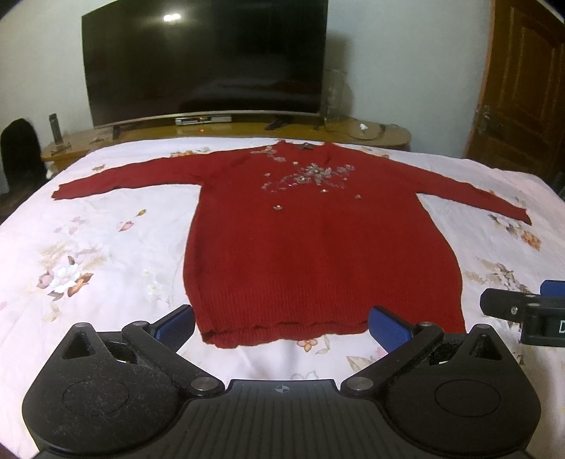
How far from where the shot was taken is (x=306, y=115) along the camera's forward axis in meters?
1.08

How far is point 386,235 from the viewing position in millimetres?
411

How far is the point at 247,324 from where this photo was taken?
0.920 ft

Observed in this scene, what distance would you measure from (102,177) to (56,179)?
0.611ft

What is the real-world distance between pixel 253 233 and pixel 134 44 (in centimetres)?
112.3

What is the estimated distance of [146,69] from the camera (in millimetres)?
890

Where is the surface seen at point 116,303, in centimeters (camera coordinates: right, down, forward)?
(-20.2, 7.4, 28.7)

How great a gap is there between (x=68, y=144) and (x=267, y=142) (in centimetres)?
120.5

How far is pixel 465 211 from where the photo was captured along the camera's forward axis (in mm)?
501

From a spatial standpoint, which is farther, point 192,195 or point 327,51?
point 327,51

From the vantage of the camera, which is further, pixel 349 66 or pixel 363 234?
pixel 349 66

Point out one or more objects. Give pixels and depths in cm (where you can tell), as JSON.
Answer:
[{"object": "large dark TV", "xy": [205, 60], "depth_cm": 89.4}, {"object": "white floral sheet", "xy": [88, 254], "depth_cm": 34.3}, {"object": "wooden console", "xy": [247, 129], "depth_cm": 103.8}, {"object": "bottle", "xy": [55, 129]}, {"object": "red knit sweater", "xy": [318, 254], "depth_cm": 36.8}]

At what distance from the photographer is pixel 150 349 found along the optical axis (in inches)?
3.08

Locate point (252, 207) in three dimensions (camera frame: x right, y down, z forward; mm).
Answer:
(-43, -63, 448)

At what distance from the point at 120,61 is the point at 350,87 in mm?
1138

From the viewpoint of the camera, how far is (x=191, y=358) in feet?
0.82

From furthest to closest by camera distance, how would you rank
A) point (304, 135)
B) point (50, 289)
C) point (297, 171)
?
point (304, 135) > point (297, 171) > point (50, 289)

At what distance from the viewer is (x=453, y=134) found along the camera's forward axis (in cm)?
125.5
